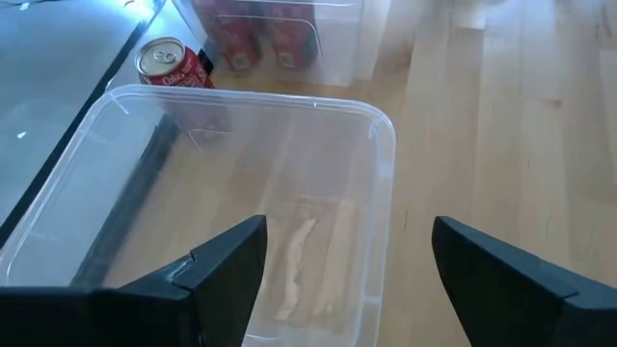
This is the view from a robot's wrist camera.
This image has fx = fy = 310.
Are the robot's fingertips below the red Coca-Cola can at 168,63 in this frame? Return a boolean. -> True.
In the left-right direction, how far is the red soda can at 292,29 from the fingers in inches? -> Looks like 1.3 in left.
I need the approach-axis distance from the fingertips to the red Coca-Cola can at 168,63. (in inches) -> Approx. 9.6 in.
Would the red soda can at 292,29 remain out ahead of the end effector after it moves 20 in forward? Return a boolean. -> false
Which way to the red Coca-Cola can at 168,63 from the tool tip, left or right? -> left
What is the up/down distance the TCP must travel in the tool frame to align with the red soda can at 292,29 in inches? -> 3.7 in up in the tool frame.
